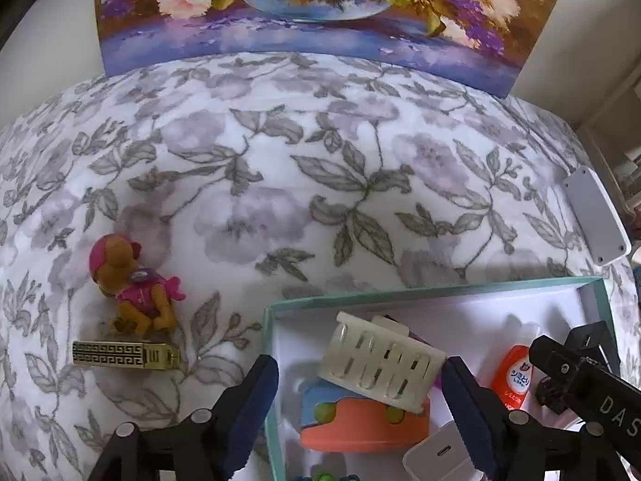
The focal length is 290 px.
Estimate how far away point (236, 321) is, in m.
0.159
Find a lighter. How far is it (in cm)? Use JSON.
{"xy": [120, 354], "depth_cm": 11.9}
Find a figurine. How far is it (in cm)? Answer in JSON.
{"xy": [134, 291], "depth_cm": 12.9}
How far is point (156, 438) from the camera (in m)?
0.061
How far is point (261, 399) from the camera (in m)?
0.094
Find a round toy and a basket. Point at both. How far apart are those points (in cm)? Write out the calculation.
Round toy: pixel (366, 425), depth ≈ 13.3 cm
Basket: pixel (380, 360), depth ≈ 11.9 cm
Gap in the image plane ≈ 4.0 cm
Depth gap = 13.3 - 11.9 = 1.4 cm
Straight-line distance = sqrt(gap in the image plane^2 + depth gap^2) = sqrt(4.0^2 + 1.4^2) = 4.2 cm
